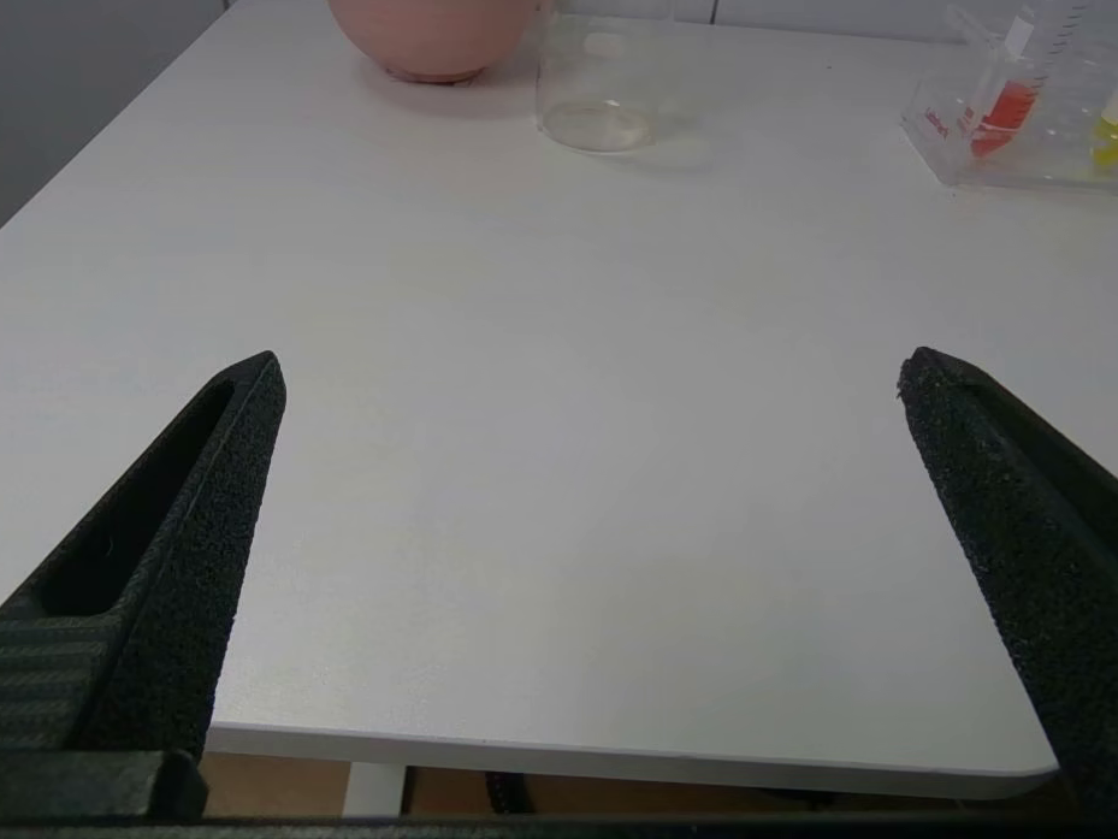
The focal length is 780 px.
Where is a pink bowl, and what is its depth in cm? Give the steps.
Position in the image: (432, 22)
Edges: (341, 27), (525, 27)
Size in the image = 525 - 341 = 184 px
Actual size ≈ 11.5 cm
Distance = focal length * actual size / size in the image = 780 * 11.5 / 184 = 48.8 cm
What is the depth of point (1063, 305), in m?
0.369
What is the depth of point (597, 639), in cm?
23.4
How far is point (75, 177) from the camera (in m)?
0.408
